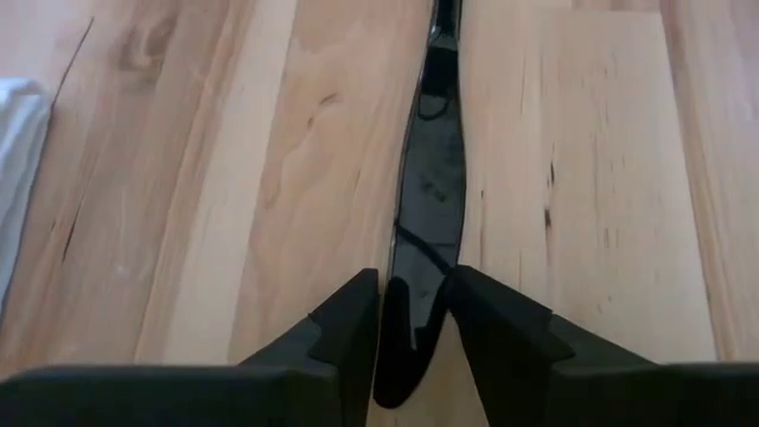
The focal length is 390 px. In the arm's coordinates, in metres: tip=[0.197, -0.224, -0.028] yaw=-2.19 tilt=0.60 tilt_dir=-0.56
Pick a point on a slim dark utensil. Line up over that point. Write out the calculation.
Slim dark utensil: pixel (429, 178)
Where the gripper would land: (418, 284)
Gap right in the picture ≈ 0.003 m
Gap up in the picture ≈ 0.025 m
Picture right, in the arm's axes = (cos(yaw), sin(yaw)) = (cos(-2.19), sin(-2.19)) = (-0.580, -0.814)
Picture up, in the arm's axes = (-sin(yaw), cos(yaw)) = (0.814, -0.580)
Move = gap right · picture right + gap up · picture up = 0.003 · (-0.580, -0.814) + 0.025 · (0.814, -0.580) = (0.019, -0.017) m
New position = tip + move = (0.197, -0.224) + (0.019, -0.017) = (0.216, -0.241) m
Distance to move = √(0.019² + (-0.017)²) = 0.025 m
Lined up to begin with (within 0.02 m)? 0.025 ≥ 0.02, so no
